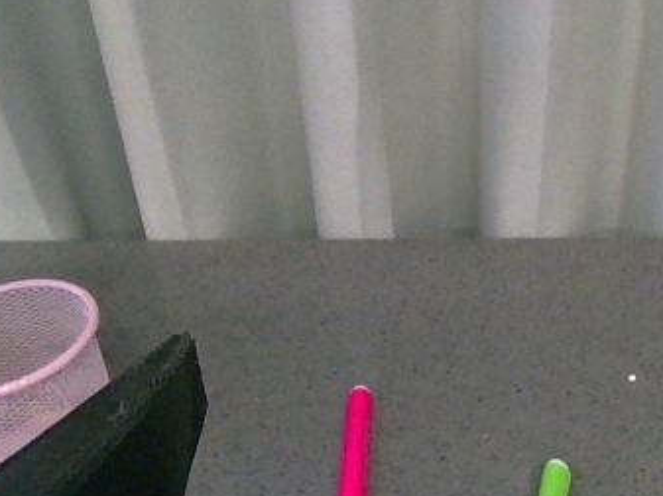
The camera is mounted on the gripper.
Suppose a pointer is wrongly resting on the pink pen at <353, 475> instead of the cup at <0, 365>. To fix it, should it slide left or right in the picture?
left
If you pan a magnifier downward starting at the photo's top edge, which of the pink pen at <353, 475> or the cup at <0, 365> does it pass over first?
the cup
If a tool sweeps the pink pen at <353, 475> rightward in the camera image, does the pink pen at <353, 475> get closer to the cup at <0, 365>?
no
